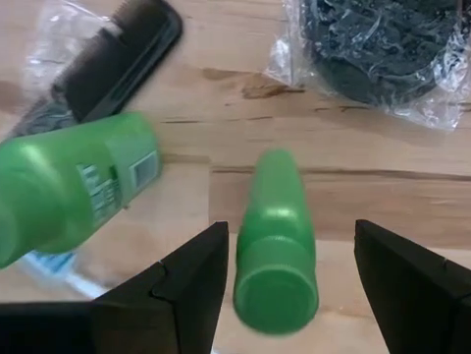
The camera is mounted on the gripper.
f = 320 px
How close are the fingertips to the small green bottle at x=275, y=241, distance-wise? [mm] Answer in JSON.
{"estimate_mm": 23}
